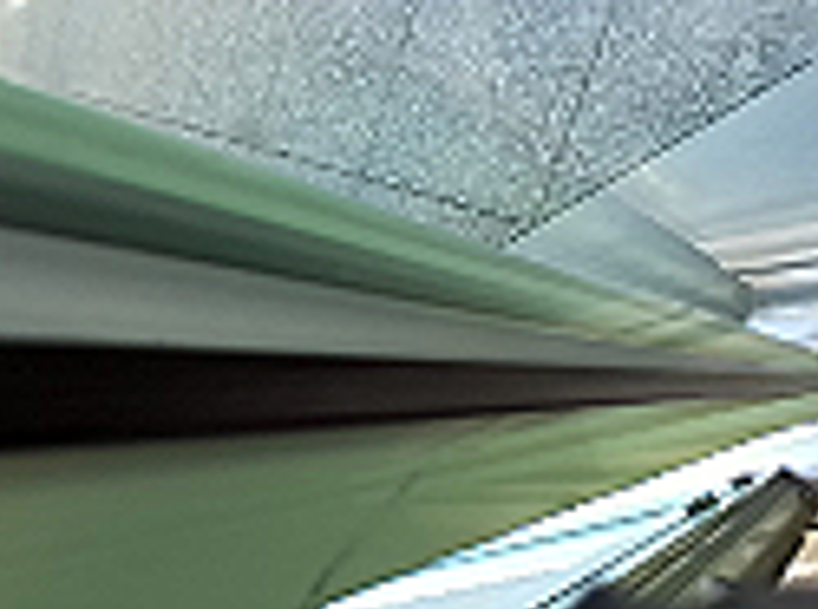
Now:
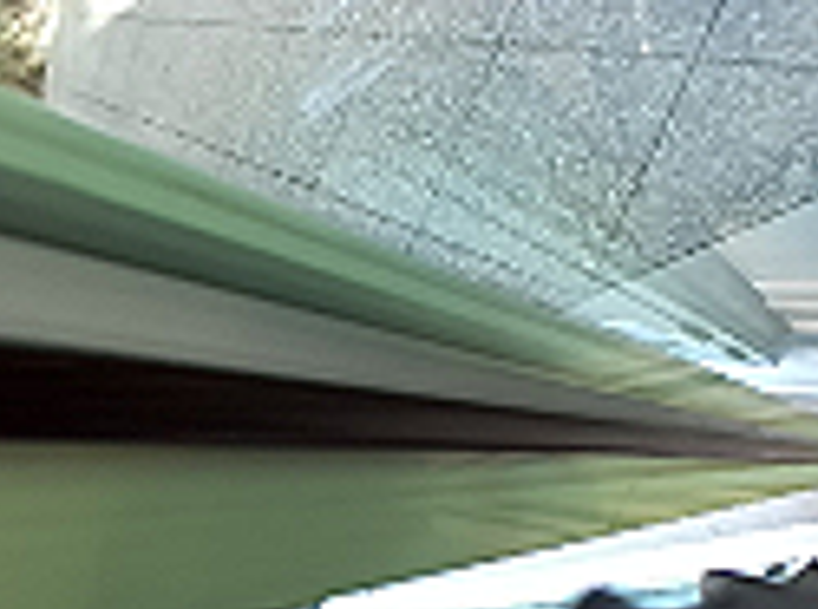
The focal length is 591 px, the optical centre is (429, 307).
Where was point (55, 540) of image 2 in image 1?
out of view
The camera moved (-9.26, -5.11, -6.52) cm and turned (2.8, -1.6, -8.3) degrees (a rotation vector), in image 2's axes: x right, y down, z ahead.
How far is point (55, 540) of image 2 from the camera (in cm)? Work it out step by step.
Match in image 1: out of view, so can't triangulate
Estimated depth ≈ 11.9 cm
